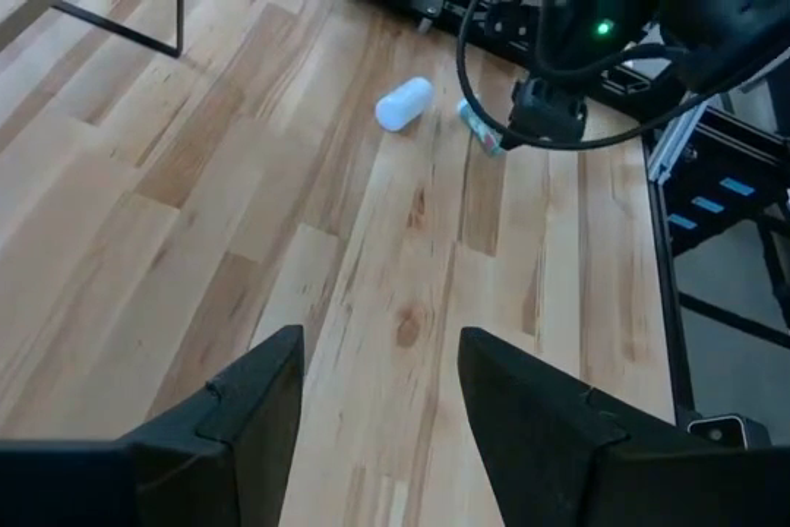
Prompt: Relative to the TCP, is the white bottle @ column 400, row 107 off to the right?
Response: Yes.

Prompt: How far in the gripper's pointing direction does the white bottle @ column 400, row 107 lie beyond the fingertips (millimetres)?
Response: 385 millimetres.

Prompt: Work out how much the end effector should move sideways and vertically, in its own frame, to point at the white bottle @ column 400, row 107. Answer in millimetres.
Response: 40 millimetres right, 44 millimetres up.

